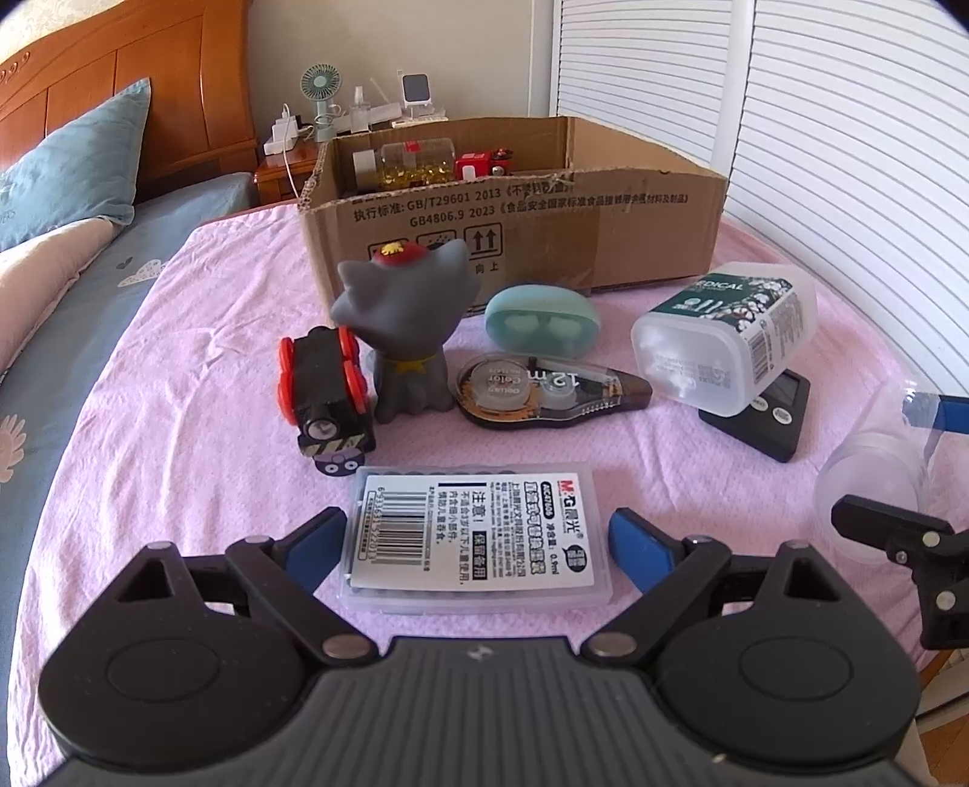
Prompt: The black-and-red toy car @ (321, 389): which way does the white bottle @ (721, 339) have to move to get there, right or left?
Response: left

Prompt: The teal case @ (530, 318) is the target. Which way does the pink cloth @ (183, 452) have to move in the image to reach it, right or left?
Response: right

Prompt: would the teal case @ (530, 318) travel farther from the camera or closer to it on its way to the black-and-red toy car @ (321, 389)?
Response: closer

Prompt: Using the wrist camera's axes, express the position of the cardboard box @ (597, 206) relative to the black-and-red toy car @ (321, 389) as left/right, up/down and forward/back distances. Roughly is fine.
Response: right by 116 millimetres, up by 101 millimetres and forward by 73 millimetres

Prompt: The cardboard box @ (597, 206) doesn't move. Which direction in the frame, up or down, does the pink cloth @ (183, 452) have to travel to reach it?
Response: up

